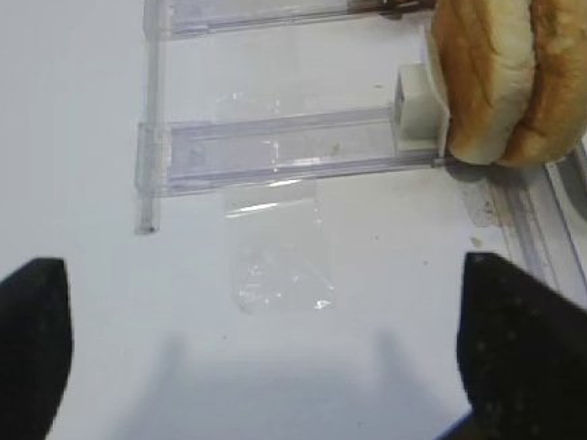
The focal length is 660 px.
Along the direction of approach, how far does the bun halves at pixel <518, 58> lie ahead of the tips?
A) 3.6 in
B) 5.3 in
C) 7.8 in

B

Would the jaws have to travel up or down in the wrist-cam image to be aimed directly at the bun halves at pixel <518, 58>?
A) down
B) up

B

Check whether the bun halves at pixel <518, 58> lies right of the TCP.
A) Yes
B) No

A

